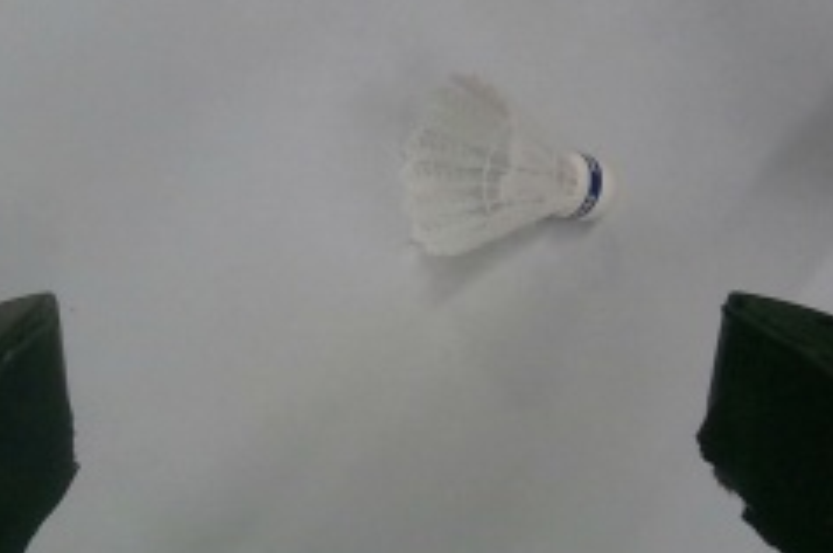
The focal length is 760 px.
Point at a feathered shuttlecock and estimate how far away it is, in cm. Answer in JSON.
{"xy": [488, 180], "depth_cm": 30.1}
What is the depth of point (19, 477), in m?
0.080
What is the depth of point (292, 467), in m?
0.261
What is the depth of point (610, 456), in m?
0.289
